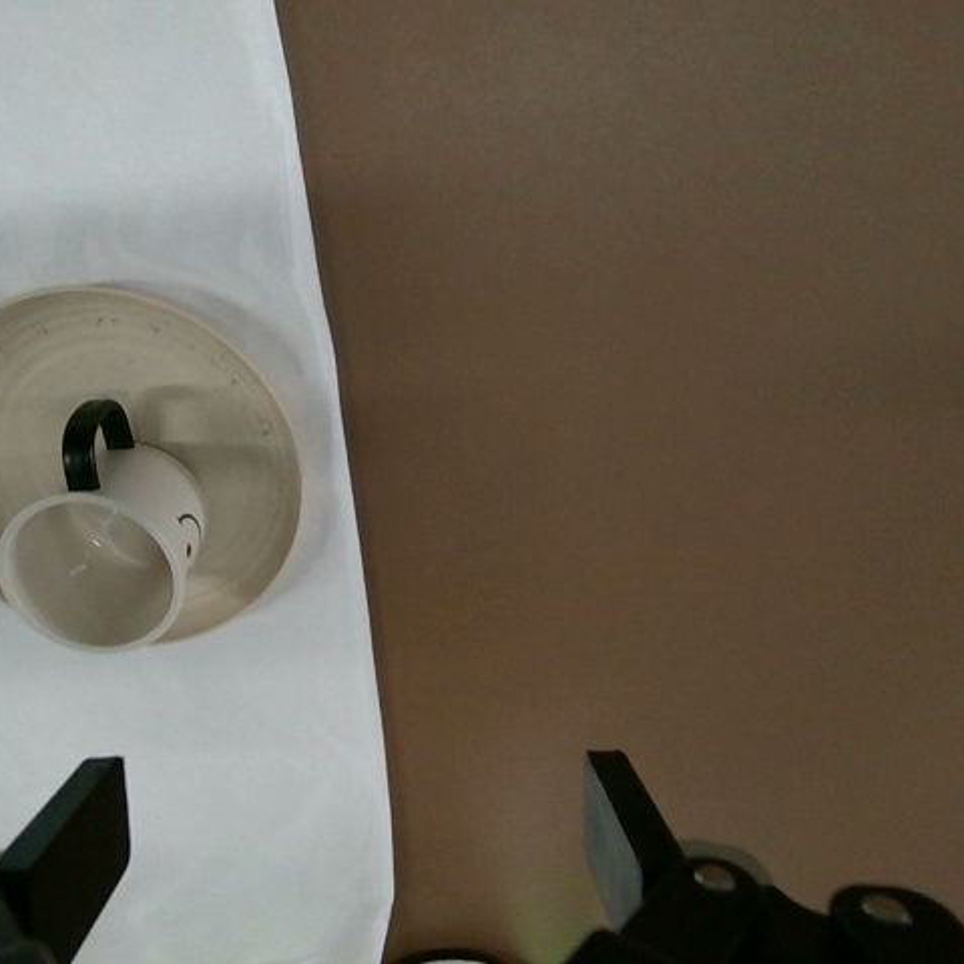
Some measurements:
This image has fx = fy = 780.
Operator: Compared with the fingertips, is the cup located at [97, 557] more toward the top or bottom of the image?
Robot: Top.
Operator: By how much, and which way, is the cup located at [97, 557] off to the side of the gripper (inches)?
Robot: Left: 7.2in.
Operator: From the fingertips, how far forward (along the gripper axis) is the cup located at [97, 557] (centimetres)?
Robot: 32.6cm.
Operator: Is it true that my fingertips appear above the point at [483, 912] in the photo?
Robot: Yes.
